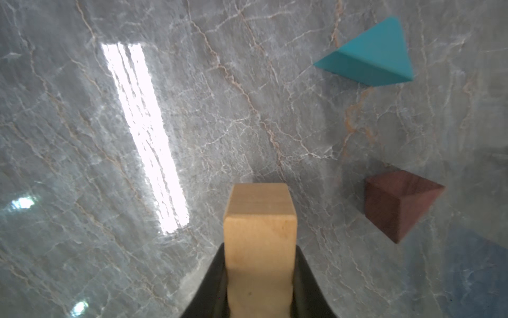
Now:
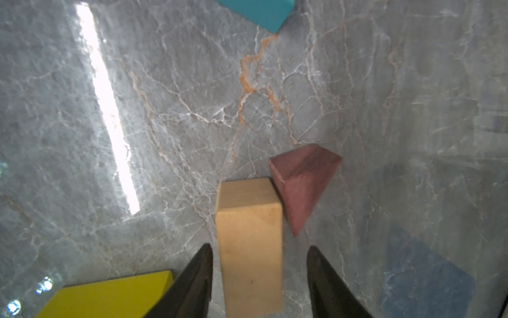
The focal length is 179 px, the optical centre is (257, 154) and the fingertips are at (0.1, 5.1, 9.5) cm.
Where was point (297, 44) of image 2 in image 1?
[388, 91]
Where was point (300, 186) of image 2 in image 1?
[410, 204]
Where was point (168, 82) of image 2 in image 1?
[293, 133]
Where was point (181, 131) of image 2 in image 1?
[301, 167]
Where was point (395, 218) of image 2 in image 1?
[473, 220]
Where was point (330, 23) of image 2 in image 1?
[415, 71]
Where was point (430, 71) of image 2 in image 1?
[502, 92]
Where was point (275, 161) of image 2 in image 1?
[376, 183]
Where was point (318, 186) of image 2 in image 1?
[425, 203]
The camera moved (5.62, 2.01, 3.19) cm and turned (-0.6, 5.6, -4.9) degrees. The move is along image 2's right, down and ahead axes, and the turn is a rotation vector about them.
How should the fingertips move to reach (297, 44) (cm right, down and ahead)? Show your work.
In image 1: (388, 91)
Lens distortion: small
Corrected for the turn = (388, 91) rotated by (0.6, -5.6, 4.9) degrees = (368, 103)
Parallax in x = 368 − 297 = 71 px
Pixels from centre = 368 − 257 = 111 px
Depth = (focal length × move right − pixels from centre × move ahead) / parallax = (179 × 5.62 − 111 × 3.19) / 71 = (1005.98 − 354.09) / 71 = 651.89 / 71 = 9.2 cm
Right of the camera ≈ 2.1 cm
Down from the camera ≈ -5.3 cm
From the fingertips = (right, down, depth) − fingertips = (2.1, -5.3, 9.2) − (0.1, 5.1, 9.5) = (2.0, -10.4, -0.3) cm
Between the fingers? no
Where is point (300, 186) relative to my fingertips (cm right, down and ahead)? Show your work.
In image 1: (410, 204)
Lens distortion: small
Corrected for the turn = (410, 204) rotated by (0.6, -5.6, 4.9) degrees = (377, 210)
Parallax in x = 377 − 300 = 77 px
Pixels from centre = 377 − 257 = 120 px
Depth = (focal length × move right − pixels from centre × move ahead) / parallax = (179 × 5.62 − 120 × 3.19) / 77 = (1005.98 − 382.8) / 77 = 623.18 / 77 = 8.1 cm
Right of the camera ≈ 2.0 cm
Down from the camera ≈ 1.3 cm
From the fingertips = (right, down, depth) − fingertips = (2.0, 1.3, 8.1) − (0.1, 5.1, 9.5) = (1.9, -3.8, -1.4) cm
Between the fingers? no
